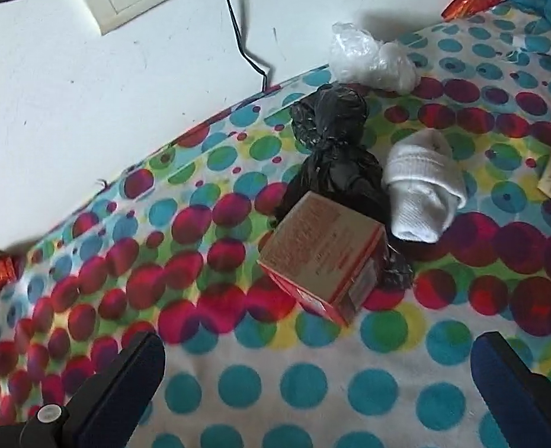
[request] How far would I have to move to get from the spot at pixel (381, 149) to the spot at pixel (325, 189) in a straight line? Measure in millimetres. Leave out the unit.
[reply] 75
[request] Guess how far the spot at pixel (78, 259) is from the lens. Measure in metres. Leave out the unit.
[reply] 0.26
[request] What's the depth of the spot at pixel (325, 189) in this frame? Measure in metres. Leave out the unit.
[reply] 0.19
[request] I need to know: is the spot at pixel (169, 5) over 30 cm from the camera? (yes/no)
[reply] no
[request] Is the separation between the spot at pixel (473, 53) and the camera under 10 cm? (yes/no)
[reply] no
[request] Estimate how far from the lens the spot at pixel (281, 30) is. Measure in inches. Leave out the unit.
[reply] 11
